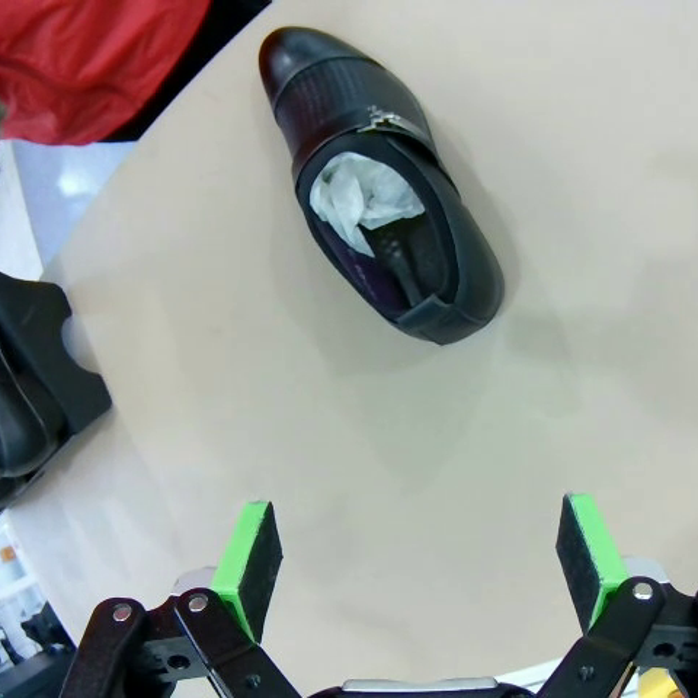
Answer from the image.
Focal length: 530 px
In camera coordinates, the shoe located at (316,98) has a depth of 309 millimetres.
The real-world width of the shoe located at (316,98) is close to 86 millimetres.
